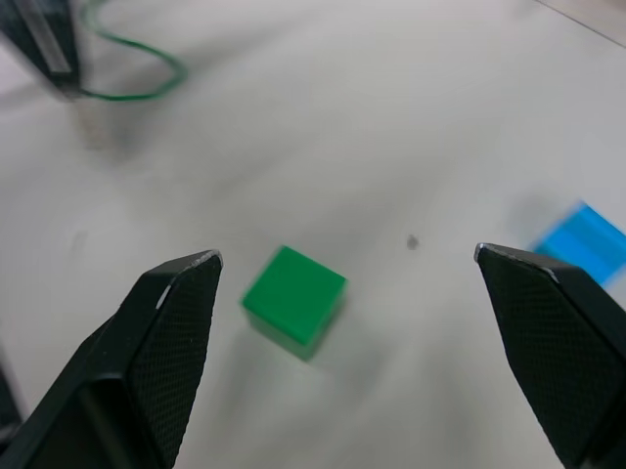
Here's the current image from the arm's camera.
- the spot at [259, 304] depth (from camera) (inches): 5.4
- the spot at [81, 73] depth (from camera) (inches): 6.2
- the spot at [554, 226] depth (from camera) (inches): 7.5
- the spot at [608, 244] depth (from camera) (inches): 6.5
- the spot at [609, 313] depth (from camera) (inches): 2.5
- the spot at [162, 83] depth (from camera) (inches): 9.1
